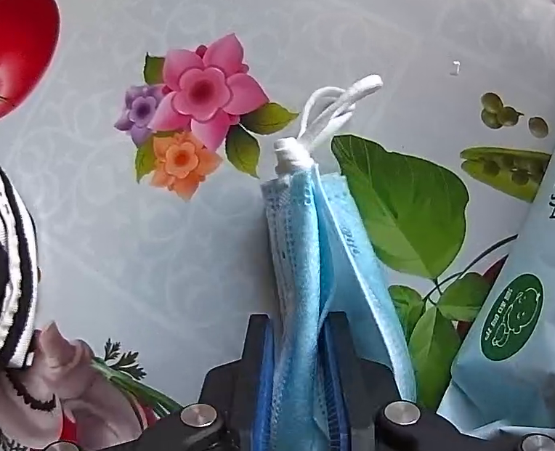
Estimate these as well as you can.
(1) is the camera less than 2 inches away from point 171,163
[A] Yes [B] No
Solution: [B]
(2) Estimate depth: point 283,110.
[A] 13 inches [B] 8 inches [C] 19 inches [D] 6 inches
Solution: [D]
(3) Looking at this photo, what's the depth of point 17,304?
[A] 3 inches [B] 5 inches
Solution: [B]
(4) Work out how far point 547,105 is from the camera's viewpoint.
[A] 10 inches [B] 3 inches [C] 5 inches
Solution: [C]
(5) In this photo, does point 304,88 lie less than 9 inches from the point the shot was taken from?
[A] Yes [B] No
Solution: [A]
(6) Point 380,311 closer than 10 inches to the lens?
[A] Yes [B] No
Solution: [A]
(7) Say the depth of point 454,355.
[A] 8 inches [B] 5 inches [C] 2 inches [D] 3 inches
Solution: [B]
